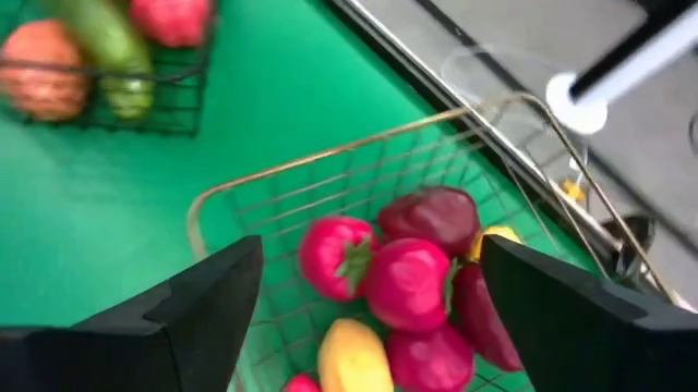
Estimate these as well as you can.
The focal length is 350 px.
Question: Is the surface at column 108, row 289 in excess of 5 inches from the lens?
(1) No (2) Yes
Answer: (2)

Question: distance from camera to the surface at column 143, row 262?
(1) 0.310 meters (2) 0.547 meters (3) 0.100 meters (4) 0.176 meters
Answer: (1)

